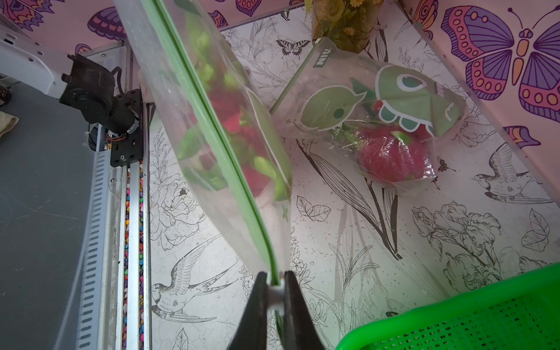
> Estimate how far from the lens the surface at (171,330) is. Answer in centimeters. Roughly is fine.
33 cm
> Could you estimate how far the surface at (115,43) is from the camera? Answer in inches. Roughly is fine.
24 in
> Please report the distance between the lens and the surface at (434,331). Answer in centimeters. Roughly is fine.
29 cm
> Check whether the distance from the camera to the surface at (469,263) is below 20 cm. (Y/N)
N
